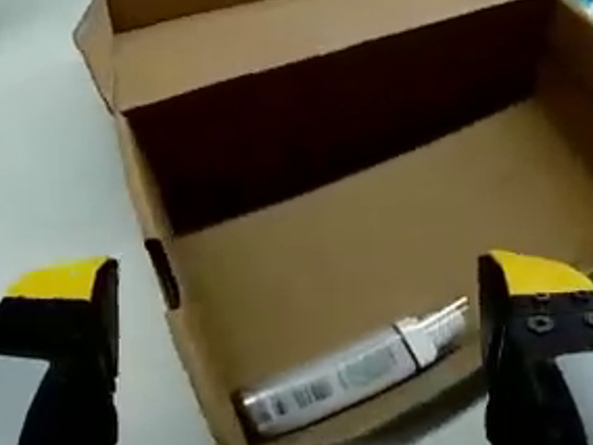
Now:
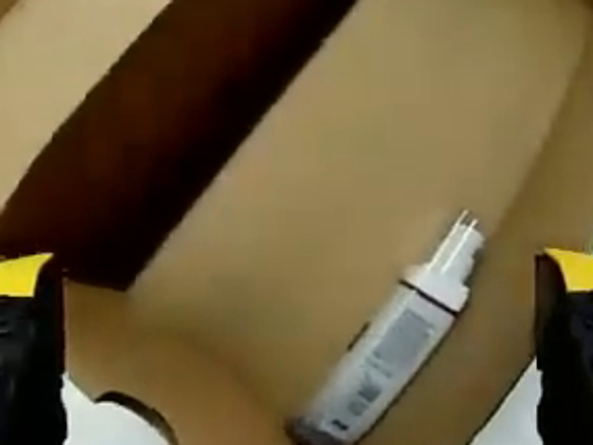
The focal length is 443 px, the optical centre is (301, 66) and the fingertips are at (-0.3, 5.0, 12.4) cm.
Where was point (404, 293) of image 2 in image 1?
[390, 334]
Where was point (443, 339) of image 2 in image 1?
[400, 383]
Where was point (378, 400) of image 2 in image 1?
[325, 402]
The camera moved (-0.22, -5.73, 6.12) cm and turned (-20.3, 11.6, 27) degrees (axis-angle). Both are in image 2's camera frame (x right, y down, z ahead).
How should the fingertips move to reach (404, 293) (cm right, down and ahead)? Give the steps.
Match in image 1: (390, 334)
Lens distortion: large, but it mostly cancels out here
Corrected for the turn = (390, 334) rotated by (20.3, -11.6, -27) degrees = (358, 112)
Disparity in y = 112 − 293 = -181 px
Pixels from centre = 112 − 66 = 46 px
Depth = (focal length × move down − pixels from centre × move ahead) / disparity = (443 × (-5.73) − 46 × 6.12) / (-181) = (-2538.39 − 281.52) / (-181) = -2819.91 / (-181) = 15.6 cm
Right of the camera ≈ 4.1 cm
Down from the camera ≈ 9.0 cm
Offset = (right, down, depth) − fingertips = (4.1, 9.0, 15.6) − (-0.3, 5.0, 12.4) = (4.4, 4.0, 3.2) cm
Is that point where the fingertips would close? no
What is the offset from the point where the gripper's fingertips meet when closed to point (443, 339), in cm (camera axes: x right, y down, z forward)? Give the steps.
Match in image 1: (400, 383)
Lens distortion: large, but it mostly cancels out here
Corrected for the turn = (400, 383) rotated by (20.3, -11.6, -27) degrees = (380, 140)
Disparity in y = 140 − 339 = -199 px
Pixels from centre = 140 − 66 = 74 px
Depth = (focal length × move down − pixels from centre × move ahead) / disparity = (443 × (-5.73) − 74 × 6.12) / (-199) = (-2538.39 − 452.88) / (-199) = -2991.27 / (-199) = 15.0 cm
Right of the camera ≈ 5.8 cm
Down from the camera ≈ 11.2 cm
Offset = (right, down, depth) − fingertips = (5.8, 11.2, 15.0) − (-0.3, 5.0, 12.4) = (6.1, 6.2, 2.6) cm
Is that point where the fingertips would close? no
